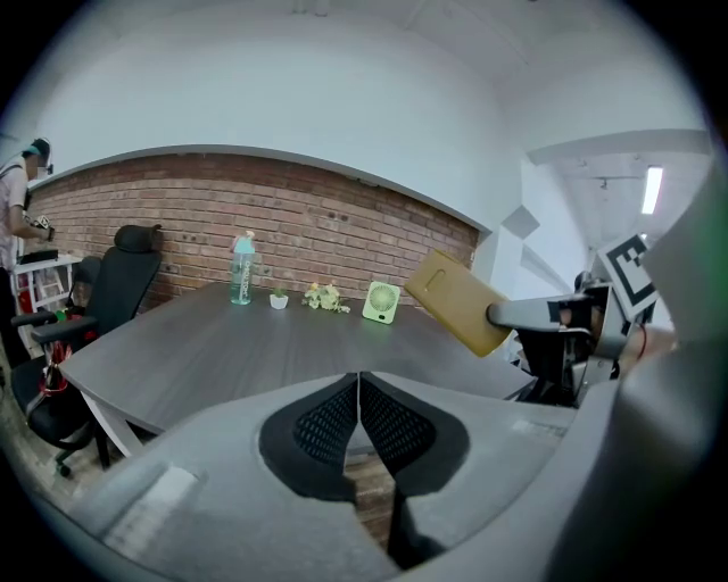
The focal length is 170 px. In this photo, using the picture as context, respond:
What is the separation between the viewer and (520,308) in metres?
0.137

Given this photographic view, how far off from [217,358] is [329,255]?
2.435 feet

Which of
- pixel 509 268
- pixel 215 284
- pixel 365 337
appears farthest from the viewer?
pixel 509 268

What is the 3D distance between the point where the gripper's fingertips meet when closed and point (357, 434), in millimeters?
194

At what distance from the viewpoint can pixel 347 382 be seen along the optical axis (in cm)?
9.4

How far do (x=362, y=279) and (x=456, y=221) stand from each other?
84.0cm

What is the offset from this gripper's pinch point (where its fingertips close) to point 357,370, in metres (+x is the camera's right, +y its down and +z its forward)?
(-0.019, 0.134, 0.266)

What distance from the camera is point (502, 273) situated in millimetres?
1127

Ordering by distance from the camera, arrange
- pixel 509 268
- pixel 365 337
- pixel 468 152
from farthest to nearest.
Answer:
1. pixel 509 268
2. pixel 468 152
3. pixel 365 337

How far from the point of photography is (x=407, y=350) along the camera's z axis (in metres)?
0.516

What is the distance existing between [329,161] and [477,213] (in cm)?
100.8

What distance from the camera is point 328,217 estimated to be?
886mm

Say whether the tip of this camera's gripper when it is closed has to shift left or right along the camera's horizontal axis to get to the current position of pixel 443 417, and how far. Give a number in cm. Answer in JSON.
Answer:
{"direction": "right", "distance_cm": 2.5}

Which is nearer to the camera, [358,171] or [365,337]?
[365,337]

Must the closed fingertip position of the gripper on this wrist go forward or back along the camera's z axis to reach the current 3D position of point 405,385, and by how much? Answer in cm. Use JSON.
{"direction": "back", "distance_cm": 2.2}

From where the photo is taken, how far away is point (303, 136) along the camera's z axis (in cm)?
63.1

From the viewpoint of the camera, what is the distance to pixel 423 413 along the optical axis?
0.200ft

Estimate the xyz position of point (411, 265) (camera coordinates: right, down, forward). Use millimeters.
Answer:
(321, -159, 1100)

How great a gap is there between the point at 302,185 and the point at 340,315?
70.9 centimetres

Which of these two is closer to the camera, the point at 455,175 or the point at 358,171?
the point at 358,171

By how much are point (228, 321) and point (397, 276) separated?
92.3cm

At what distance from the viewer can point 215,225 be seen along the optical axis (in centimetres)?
71.4

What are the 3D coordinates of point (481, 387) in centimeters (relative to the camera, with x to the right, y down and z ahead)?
(31.2, 25.7, 36.1)

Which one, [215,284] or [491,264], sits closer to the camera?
[215,284]

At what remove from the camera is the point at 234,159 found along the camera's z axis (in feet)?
2.161

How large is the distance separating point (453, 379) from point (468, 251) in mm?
1163

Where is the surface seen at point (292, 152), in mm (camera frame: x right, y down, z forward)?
(-323, -637, 641)
